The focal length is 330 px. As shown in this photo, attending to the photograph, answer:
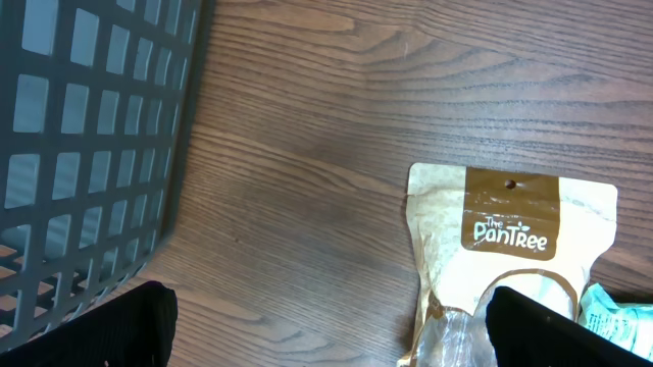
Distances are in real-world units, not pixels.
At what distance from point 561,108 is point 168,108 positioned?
303 mm

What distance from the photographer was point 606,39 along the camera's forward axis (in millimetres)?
244

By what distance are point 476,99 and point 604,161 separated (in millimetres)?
107

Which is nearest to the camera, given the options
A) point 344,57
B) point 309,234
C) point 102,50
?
point 102,50

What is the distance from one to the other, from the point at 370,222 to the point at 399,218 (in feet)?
0.082

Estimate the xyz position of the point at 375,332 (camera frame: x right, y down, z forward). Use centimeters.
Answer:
(4.4, 13.6, 30.3)

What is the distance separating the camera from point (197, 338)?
0.342 meters

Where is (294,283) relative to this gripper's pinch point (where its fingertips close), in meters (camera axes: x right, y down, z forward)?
(-0.031, 0.060, 0.218)

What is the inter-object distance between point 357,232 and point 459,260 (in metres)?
0.088

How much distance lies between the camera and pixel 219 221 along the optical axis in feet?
1.054

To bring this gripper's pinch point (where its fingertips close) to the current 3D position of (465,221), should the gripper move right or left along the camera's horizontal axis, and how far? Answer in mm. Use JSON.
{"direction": "right", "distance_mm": 106}

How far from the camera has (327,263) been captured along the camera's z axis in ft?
1.000

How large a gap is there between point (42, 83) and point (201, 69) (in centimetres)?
17.0

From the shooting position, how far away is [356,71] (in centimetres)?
28.1

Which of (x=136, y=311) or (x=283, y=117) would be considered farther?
(x=283, y=117)

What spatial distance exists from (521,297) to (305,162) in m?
0.231

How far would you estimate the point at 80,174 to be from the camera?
18.5 centimetres

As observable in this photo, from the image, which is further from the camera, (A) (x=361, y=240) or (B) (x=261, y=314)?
(B) (x=261, y=314)

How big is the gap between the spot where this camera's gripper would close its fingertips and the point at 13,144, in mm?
155

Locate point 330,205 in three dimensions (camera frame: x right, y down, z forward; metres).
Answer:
(0.002, 0.019, 0.298)

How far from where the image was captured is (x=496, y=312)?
0.300 feet

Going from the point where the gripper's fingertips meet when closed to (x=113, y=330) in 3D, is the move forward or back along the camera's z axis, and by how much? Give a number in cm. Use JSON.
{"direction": "back", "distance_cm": 2.3}

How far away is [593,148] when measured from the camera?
25.3 centimetres

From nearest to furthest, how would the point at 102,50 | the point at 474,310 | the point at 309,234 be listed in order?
the point at 102,50
the point at 474,310
the point at 309,234

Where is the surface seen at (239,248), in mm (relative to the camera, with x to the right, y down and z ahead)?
(-86, 62, 321)

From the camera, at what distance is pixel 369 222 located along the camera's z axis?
29.3cm
